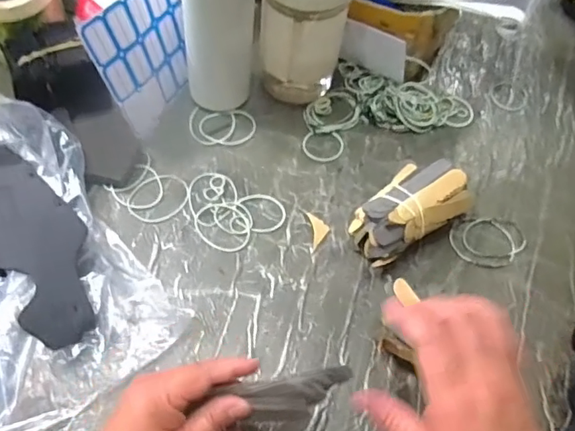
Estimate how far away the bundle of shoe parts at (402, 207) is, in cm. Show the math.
Opposite edges: (354, 243), (464, 171)
True span ≈ 12.0 cm
Span in the image = √((464 - 354)² + (243 - 171)²) = 131 px
Focal length ≈ 520 px
Depth = focal length × true span / span in the image = 520 × 12.0 / 131 = 47.6 cm
